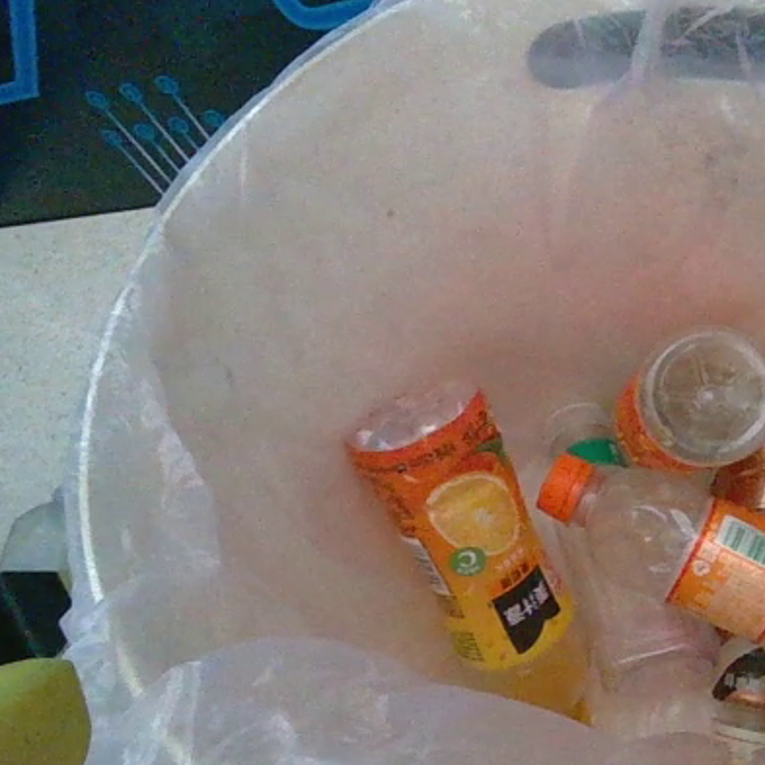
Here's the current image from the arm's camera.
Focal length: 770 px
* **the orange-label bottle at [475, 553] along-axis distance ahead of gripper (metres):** 0.196
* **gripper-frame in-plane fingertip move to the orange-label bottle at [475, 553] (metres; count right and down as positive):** (0.009, 0.125)
